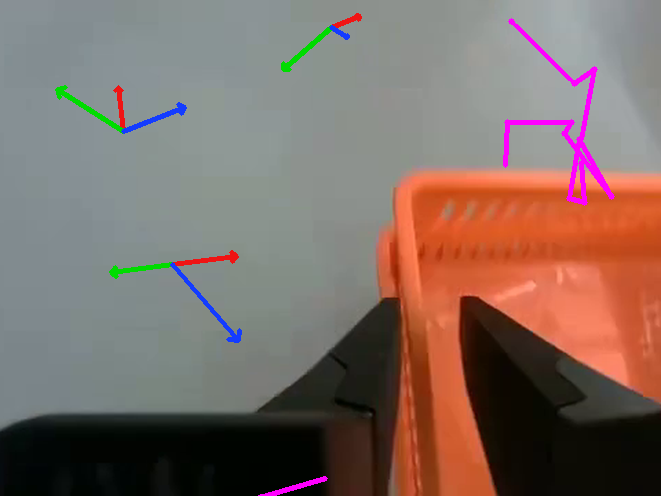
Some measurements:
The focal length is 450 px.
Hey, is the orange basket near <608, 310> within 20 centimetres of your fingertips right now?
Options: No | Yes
Yes
